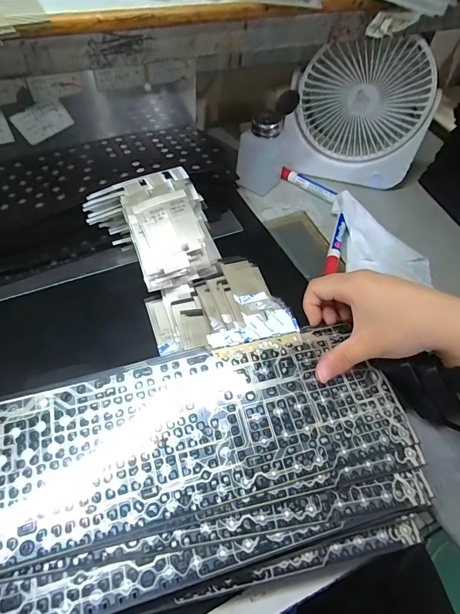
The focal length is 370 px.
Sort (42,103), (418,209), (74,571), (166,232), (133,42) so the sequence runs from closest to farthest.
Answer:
(74,571) → (133,42) → (166,232) → (42,103) → (418,209)

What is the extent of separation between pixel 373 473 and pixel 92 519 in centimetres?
21.5

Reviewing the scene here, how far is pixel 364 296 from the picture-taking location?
317mm

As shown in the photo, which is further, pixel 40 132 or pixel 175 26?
pixel 40 132

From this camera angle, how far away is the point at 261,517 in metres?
0.274

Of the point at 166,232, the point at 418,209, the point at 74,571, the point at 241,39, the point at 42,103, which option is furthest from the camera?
the point at 418,209

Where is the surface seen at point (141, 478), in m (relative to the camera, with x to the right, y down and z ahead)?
(-0.067, 0.130, 0.280)

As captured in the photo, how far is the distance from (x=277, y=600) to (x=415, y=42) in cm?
55.9

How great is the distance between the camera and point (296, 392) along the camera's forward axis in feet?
1.053

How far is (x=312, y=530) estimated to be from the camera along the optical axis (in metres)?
0.272

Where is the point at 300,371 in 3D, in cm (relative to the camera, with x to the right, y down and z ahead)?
(6.4, 5.8, 33.2)

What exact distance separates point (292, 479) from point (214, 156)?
0.365 metres

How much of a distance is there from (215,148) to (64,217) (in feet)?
0.657

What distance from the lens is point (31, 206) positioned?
40.5cm

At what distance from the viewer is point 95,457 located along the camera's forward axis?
286 millimetres

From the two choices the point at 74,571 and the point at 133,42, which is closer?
the point at 74,571

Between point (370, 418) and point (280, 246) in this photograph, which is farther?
point (280, 246)

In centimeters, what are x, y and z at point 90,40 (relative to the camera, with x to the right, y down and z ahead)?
(-10.0, -19.2, 26.7)

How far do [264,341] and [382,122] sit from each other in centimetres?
37.1

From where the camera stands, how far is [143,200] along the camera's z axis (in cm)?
39.2

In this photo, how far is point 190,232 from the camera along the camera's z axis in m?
0.394

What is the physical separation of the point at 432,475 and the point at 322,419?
0.368ft

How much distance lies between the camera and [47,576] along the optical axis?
247 mm
